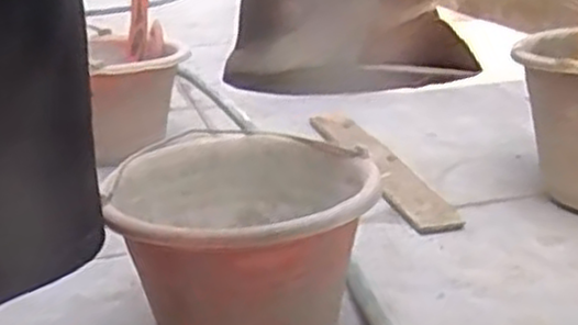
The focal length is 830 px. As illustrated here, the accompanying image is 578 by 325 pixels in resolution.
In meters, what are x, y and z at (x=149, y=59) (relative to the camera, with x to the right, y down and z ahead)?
(-0.208, -0.154, 1.243)

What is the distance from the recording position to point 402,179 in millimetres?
1104

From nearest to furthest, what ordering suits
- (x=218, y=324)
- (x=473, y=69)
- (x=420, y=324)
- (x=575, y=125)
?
(x=473, y=69), (x=218, y=324), (x=420, y=324), (x=575, y=125)

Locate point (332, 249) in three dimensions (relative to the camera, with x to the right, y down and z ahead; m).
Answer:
(0.037, 0.074, 0.705)

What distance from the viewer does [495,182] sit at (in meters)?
1.12

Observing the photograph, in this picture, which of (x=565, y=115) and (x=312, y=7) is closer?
(x=312, y=7)

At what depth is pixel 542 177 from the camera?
1.06 metres

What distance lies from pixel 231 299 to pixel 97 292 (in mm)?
230

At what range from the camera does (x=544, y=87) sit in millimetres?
999

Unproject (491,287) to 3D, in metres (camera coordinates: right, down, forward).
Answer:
(0.207, 0.128, 0.842)

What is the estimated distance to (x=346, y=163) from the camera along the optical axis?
2.558 feet

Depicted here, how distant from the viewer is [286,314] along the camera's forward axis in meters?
0.68

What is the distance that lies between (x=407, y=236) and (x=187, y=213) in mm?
288

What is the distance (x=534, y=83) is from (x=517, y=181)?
0.537 feet

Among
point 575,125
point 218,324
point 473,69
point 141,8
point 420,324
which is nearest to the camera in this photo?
point 473,69

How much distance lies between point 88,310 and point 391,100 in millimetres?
842

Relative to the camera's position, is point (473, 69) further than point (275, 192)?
No

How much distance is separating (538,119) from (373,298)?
1.230 ft

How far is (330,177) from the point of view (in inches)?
31.40

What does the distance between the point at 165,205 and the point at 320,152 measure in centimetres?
15.7

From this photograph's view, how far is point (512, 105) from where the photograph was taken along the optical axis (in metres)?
1.49

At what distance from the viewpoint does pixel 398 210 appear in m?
1.01

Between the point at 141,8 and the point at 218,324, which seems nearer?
the point at 218,324
